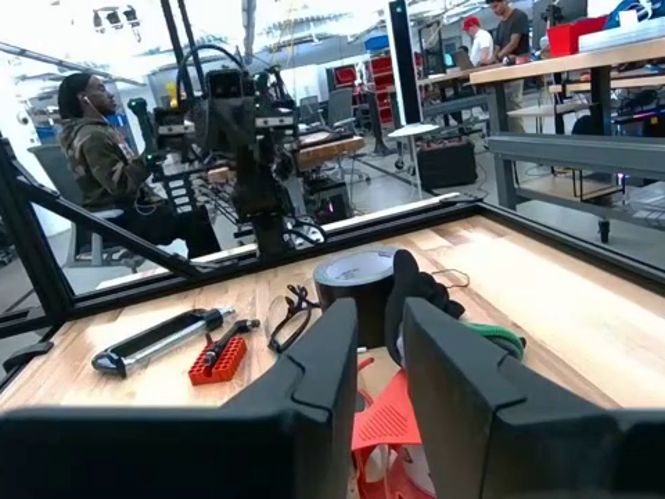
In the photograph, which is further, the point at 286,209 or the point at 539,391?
the point at 286,209

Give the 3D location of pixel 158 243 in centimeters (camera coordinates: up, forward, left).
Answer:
(3.7, 258.9, 100.1)

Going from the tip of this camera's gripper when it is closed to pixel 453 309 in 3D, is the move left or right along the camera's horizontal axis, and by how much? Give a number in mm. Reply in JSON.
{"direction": "right", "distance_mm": 111}

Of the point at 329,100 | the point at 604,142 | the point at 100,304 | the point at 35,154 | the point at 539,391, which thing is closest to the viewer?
the point at 539,391

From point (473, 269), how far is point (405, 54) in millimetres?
3348

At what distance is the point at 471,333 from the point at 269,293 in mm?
592

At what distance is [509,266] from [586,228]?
7.882 feet

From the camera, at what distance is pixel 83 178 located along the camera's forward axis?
97.50 inches

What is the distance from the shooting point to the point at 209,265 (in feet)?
2.471

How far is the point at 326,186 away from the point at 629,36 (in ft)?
5.893

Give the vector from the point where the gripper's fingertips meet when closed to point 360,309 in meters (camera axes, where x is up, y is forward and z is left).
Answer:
(-0.041, 0.332, -0.017)

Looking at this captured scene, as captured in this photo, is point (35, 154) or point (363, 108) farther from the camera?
point (363, 108)

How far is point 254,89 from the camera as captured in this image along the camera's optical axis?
0.599 metres

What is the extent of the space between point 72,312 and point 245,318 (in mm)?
336

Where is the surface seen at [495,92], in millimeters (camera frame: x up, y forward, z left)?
(724, 2047, -750)

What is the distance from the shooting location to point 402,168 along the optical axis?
5.318 metres

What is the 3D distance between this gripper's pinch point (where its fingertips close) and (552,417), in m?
0.057

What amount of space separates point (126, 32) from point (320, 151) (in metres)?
3.402

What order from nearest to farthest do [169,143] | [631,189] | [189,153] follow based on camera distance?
[169,143]
[189,153]
[631,189]

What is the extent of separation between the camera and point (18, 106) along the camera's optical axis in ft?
13.463

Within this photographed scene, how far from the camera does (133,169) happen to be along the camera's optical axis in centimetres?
247.1

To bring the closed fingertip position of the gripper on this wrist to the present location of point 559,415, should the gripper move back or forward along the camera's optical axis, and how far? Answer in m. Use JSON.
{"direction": "back", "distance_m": 0.053}

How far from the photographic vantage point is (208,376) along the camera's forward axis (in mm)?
463

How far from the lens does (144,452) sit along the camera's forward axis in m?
0.034

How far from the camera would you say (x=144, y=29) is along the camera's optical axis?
4448 mm

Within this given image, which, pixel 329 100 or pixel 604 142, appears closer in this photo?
pixel 604 142

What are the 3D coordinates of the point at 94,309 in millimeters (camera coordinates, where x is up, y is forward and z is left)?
(-99, 737, 390)
